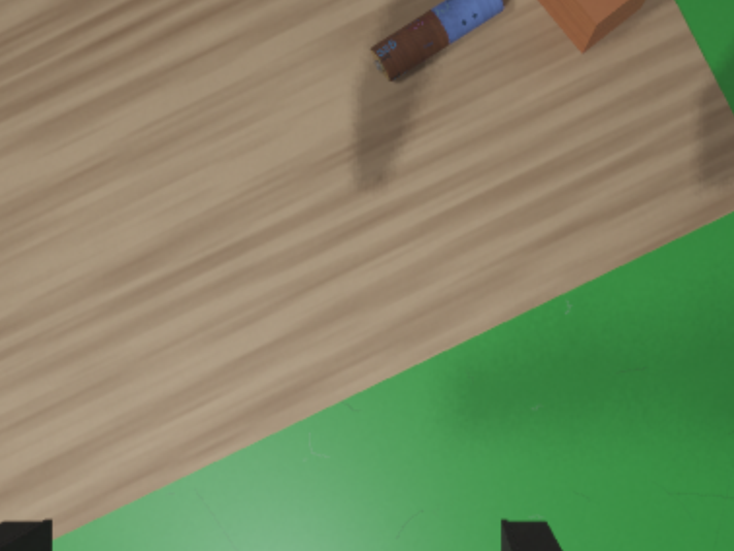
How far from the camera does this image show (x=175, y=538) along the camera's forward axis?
29.7 cm

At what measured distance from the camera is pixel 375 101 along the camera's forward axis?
302mm

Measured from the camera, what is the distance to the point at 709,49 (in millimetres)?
293

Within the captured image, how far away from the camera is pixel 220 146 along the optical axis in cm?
30.6

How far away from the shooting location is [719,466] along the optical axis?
0.920 ft

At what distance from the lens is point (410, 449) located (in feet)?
0.956

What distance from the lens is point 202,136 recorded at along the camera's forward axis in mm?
307

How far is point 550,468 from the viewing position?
28.6cm

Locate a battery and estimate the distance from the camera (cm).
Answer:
(437, 28), 28.8 cm

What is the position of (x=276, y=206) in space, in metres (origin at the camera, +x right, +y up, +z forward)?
(-0.033, 0.026, 0.302)
